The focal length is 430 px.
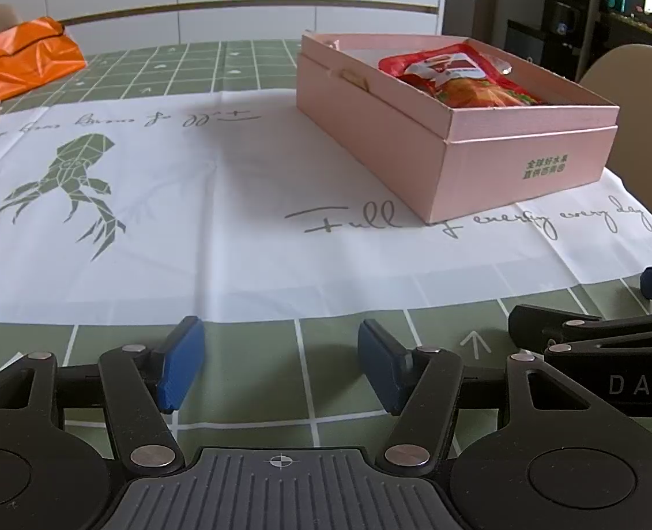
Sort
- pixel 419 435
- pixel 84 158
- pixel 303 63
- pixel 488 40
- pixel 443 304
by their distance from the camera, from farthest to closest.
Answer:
pixel 488 40 → pixel 303 63 → pixel 84 158 → pixel 443 304 → pixel 419 435

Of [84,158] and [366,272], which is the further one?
[84,158]

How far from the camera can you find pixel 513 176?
0.247 meters

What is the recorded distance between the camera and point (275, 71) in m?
0.454

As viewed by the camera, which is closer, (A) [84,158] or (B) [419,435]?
(B) [419,435]

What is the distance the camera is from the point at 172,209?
0.762 feet

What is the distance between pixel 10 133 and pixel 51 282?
0.242 m

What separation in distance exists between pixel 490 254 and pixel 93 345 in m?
0.200

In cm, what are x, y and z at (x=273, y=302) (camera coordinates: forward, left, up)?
(18.6, 2.2, -1.6)

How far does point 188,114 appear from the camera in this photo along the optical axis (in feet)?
1.125

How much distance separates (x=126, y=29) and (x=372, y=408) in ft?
4.251

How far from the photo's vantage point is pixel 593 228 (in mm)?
252

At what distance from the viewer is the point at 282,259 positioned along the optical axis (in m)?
0.208

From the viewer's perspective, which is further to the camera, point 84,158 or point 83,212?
point 84,158

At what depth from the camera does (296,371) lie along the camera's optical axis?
160 millimetres

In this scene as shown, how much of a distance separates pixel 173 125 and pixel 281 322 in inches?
8.92

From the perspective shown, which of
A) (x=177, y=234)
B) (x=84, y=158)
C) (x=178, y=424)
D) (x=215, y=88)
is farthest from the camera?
(x=215, y=88)

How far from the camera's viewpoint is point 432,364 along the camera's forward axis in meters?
0.098

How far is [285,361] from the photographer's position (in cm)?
16.3

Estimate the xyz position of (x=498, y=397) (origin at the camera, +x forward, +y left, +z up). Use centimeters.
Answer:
(9.3, -4.1, -3.2)

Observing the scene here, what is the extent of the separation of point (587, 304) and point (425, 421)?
171 mm

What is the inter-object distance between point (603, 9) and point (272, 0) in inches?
66.42

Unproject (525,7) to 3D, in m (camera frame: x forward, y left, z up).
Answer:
(2.470, -1.505, 1.794)
